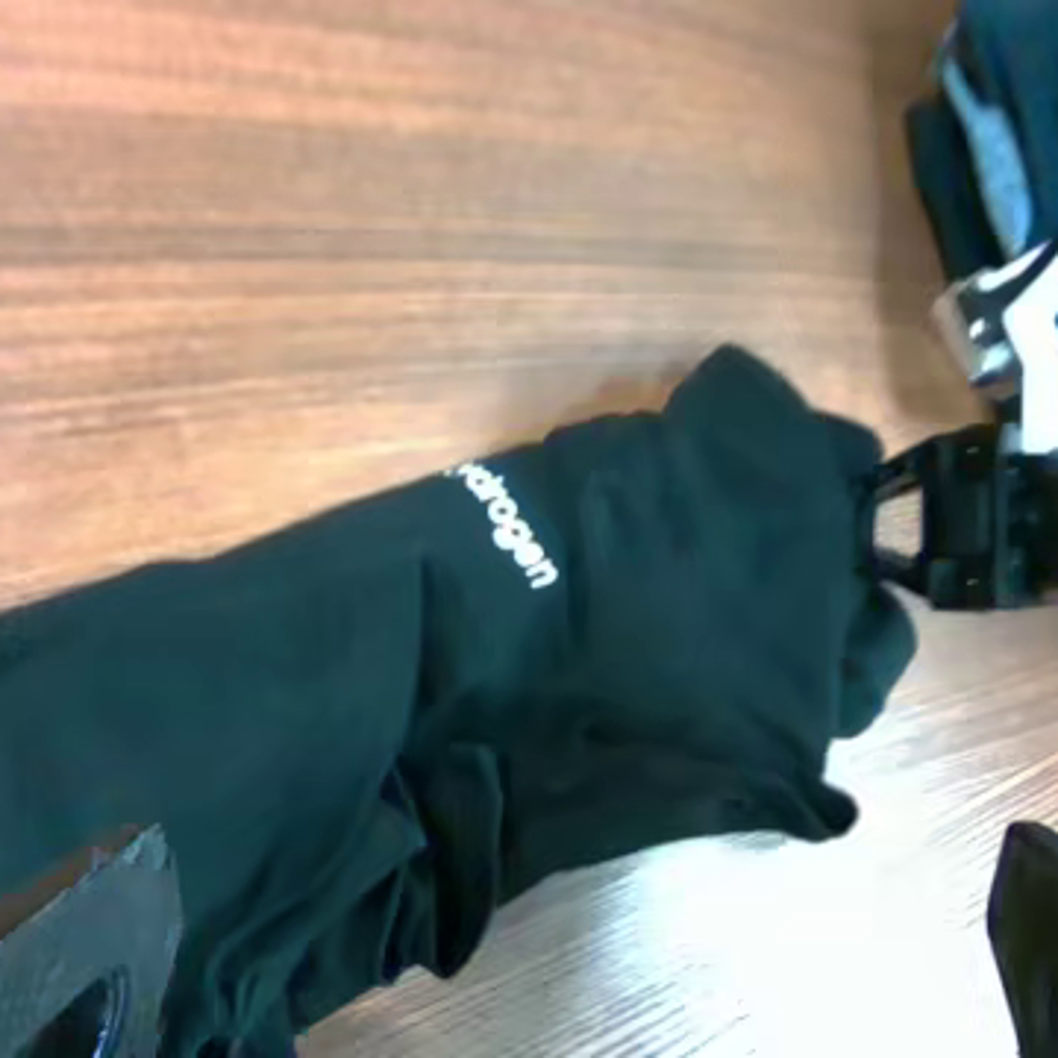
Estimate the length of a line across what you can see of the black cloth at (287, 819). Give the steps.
Actual span ≈ 12.7 cm
Edge pixels: (203, 561), (346, 1000)
Span in the image = √((346 - 203)² + (1000 - 561)²) = 462 px
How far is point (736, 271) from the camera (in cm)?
44.5
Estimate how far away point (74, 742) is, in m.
0.231
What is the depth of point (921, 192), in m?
0.543
